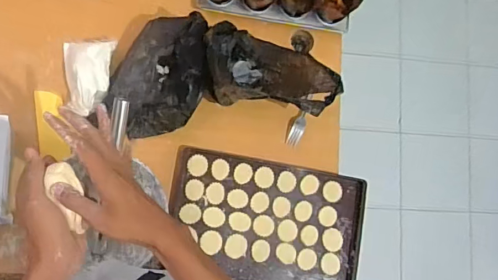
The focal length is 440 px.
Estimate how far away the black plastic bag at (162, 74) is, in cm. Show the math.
Opposite edges: (203, 16), (127, 136)
Real size ≈ 25.2 cm
Apparent size = √((203 - 127)² + (136 - 16)²) = 142 px
Distance = focal length × real size / apparent size = 440 × 25.2 / 142 = 78.1 cm
